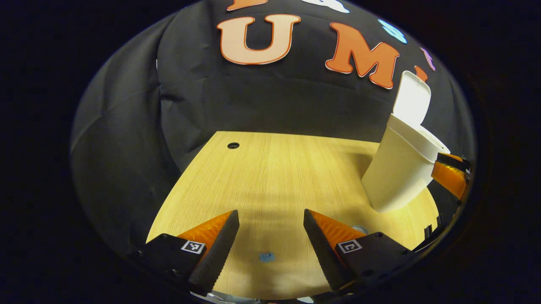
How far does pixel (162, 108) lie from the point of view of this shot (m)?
Depth: 0.382 m.
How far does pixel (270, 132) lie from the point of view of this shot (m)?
Depth: 0.574 m.
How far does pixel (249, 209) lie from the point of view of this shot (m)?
Depth: 0.279 m.
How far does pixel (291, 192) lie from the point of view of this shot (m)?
Depth: 0.325 m.
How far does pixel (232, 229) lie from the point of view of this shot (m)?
Depth: 0.122 m.
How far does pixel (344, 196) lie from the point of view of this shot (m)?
Depth: 0.308 m.
